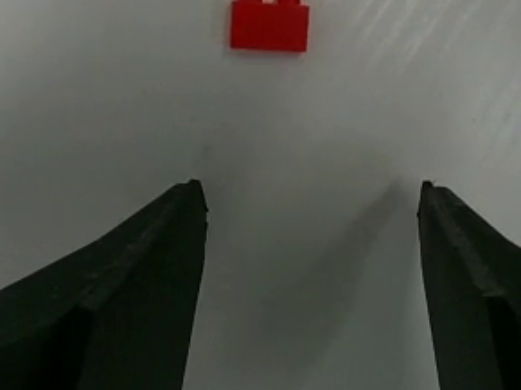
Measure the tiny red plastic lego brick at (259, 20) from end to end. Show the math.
True size ≈ 1.5 cm
Edges: (230, 19), (307, 24)
Size in the image = sqrt((307 - 230)^2 + (24 - 19)^2) = 77 px
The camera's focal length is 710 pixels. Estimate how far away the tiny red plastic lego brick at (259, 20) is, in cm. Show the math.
Distance = focal length * true size / size in the image = 710 * 1.5 / 77 = 13.8 cm
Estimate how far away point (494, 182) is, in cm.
16.2
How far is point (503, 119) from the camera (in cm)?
15.9
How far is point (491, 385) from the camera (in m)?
0.079
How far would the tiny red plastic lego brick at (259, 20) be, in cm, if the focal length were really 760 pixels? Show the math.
Distance = focal length * true size / size in the image = 760 * 1.5 / 77 = 14.8 cm
